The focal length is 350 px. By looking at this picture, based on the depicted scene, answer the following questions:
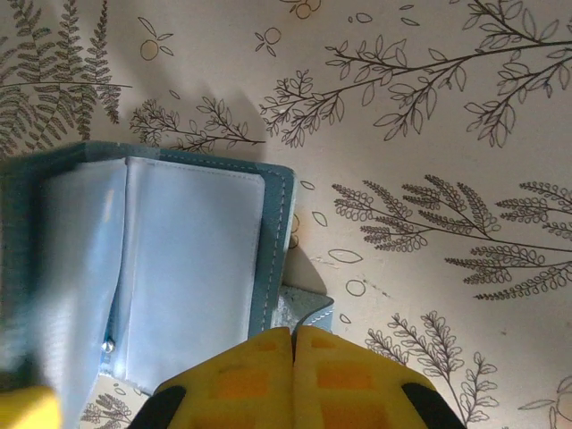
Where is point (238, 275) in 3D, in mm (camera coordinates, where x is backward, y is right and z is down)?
(-123, -18, 22)

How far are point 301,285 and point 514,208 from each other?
0.070 meters

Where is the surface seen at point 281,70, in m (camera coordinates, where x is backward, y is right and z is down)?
(-0.119, -0.003, -0.049)

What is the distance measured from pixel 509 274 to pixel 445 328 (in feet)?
0.082

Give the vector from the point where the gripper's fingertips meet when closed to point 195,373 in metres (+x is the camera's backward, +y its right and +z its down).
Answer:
(0.025, -0.020, -0.004)

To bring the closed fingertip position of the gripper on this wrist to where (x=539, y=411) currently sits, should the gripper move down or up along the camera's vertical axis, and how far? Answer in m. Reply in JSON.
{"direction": "down", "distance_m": 0.022}

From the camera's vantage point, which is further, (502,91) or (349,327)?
(349,327)

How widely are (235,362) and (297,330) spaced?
2.0cm

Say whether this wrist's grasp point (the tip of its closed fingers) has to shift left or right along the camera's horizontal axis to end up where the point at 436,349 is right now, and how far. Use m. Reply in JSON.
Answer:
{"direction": "right", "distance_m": 0.046}

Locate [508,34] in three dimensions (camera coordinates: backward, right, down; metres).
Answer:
(-0.096, 0.061, -0.050)

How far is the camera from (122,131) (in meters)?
0.143

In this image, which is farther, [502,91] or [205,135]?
[205,135]

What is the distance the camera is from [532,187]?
9.7 centimetres

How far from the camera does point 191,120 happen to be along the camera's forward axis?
0.132 metres

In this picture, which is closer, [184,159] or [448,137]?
[448,137]

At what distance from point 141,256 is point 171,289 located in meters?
0.018

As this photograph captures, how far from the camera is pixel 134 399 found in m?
0.154

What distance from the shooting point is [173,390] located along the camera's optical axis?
62 mm

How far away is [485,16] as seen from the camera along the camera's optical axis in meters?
0.097

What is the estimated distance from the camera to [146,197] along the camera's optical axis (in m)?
0.131

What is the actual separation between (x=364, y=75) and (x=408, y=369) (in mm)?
85

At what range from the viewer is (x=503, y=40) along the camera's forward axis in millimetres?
96

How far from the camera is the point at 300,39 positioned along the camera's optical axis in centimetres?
11.5

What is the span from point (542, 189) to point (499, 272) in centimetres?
2.6

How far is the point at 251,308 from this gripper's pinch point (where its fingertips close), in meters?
0.033
